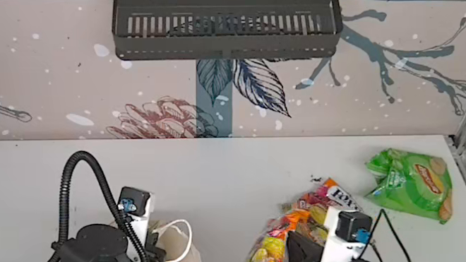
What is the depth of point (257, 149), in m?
1.25
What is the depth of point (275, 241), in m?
0.69
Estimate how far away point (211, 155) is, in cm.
125.0
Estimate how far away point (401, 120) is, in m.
1.22
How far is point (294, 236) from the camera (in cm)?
69.0
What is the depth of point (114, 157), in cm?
124.6
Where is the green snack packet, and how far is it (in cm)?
(419, 185), 103.5 cm
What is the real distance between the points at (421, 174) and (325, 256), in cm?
57.7
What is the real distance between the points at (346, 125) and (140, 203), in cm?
78.0
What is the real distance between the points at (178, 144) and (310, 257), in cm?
67.1
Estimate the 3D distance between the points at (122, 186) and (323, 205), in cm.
56.8
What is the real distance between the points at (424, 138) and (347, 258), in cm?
77.3
